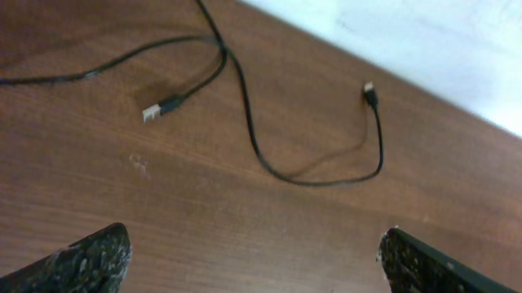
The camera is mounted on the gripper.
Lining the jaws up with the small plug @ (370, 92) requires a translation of 11.4 cm to the right and 0.3 cm up.
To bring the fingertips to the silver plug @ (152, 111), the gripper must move 8.2 cm to the left, 0.8 cm up and 12.1 cm forward.
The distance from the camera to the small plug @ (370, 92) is 27.5 cm.
